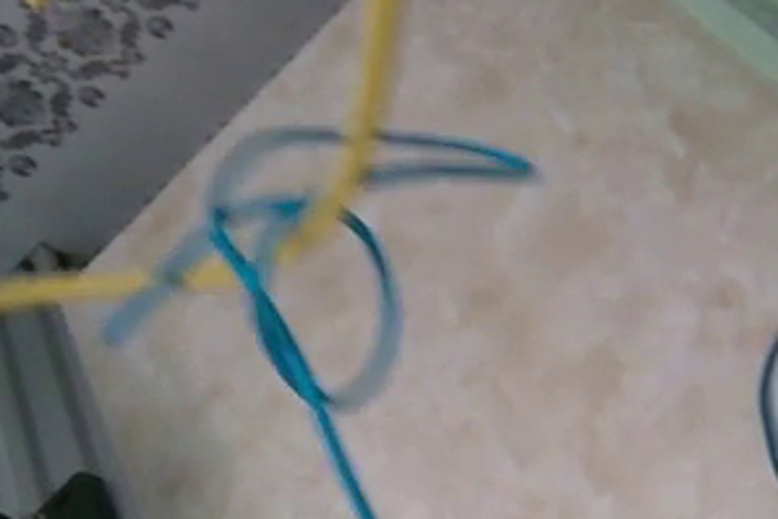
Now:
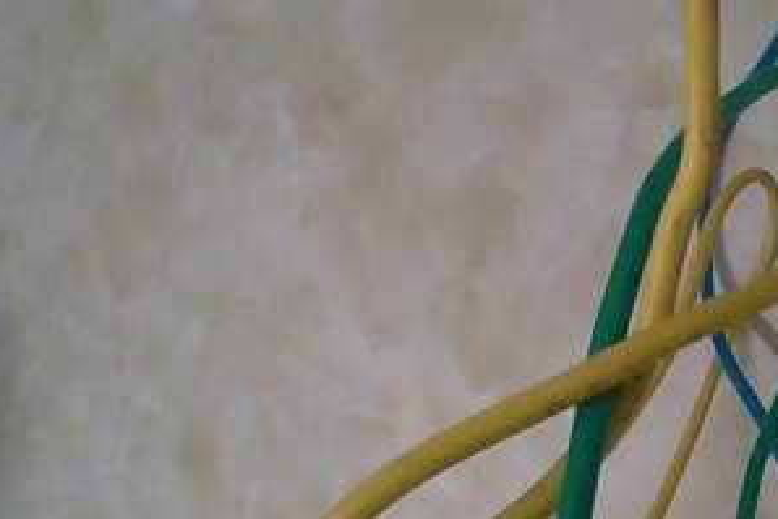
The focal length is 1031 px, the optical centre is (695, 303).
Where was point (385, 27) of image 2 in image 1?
[525, 247]
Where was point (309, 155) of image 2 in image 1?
[468, 334]
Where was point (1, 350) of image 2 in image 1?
[215, 474]
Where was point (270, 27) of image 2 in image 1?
[436, 244]
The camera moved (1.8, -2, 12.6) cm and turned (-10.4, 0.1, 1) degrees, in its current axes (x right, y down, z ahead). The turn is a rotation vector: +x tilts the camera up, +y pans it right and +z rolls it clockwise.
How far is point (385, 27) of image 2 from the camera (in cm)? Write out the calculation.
Match in image 1: (525, 247)
Lens distortion: small
Without the rotation = (525, 247) rotated by (10.4, -0.1, -1) degrees = (516, 58)
Disparity in x = 516 - 385 = 131 px
Pixels from centre = 516 - 695 = -179 px
Depth = (focal length * move right - pixels from centre * move ahead) / disparity = (1031 * 1.8 - (-179) * 12.6) / 131 = (1855.8 - (-2255.4)) / 131 = 4111.2 / 131 = 31.4 cm
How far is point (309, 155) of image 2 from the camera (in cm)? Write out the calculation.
Match in image 1: (468, 334)
Lens distortion: small
Without the rotation = (468, 334) rotated by (10.4, -0.1, -1) degrees = (463, 150)
Disparity in x = 463 - 309 = 154 px
Pixels from centre = 463 - 695 = -232 px
Depth = (focal length * move right - pixels from centre * move ahead) / disparity = (1031 * 1.8 - (-232) * 12.6) / 154 = (1855.8 - (-2923.2)) / 154 = 4779 / 154 = 31.0 cm
